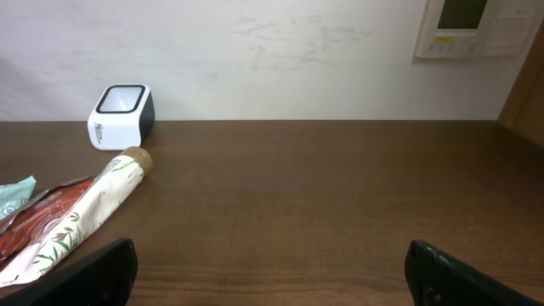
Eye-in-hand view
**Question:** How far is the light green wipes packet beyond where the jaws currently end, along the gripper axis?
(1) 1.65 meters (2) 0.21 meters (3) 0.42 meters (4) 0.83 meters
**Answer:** 2

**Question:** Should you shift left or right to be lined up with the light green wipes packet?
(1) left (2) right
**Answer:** 1

